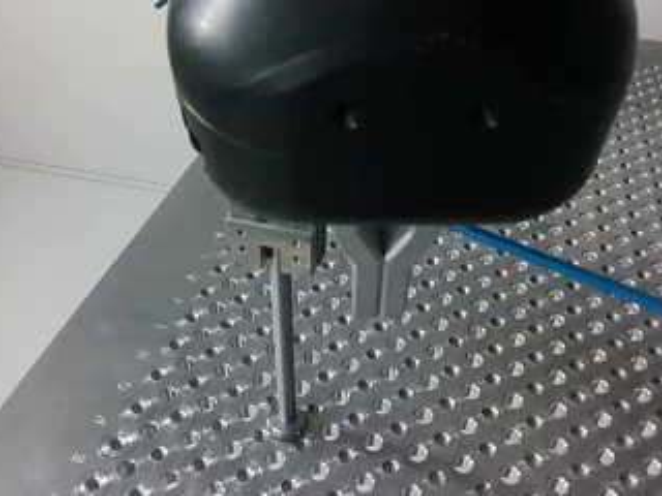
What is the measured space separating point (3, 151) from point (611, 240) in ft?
5.146

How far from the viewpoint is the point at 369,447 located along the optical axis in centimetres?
28.2

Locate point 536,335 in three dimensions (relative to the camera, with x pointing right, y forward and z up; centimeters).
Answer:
(10.9, 33.4, -4.7)

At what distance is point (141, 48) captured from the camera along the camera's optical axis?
1314 millimetres

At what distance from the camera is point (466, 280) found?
36.5 cm

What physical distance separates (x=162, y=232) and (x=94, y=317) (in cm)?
7.6

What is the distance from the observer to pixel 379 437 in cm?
28.5

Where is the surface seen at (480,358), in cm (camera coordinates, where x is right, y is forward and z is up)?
(7.7, 32.2, -5.7)

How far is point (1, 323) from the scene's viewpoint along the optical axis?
4.119 feet

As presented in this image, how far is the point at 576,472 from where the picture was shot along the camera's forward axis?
0.904ft

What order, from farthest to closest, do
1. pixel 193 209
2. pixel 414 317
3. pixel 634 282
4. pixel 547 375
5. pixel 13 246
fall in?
1. pixel 13 246
2. pixel 193 209
3. pixel 634 282
4. pixel 414 317
5. pixel 547 375

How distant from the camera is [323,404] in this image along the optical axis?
298 millimetres

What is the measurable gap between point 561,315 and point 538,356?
0.112 feet

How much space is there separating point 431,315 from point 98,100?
128.2 cm

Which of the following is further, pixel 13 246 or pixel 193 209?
pixel 13 246

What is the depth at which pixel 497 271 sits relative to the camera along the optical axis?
0.373 meters

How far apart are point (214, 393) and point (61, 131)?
4.544 ft

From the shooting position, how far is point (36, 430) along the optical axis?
0.932 ft

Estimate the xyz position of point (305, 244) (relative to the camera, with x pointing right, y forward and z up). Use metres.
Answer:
(-0.008, 0.201, 0.001)

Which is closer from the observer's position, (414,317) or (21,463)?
(21,463)

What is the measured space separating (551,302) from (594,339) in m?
0.032

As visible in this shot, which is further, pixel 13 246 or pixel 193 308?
pixel 13 246

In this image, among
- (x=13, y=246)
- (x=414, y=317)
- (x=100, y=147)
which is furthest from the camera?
(x=100, y=147)
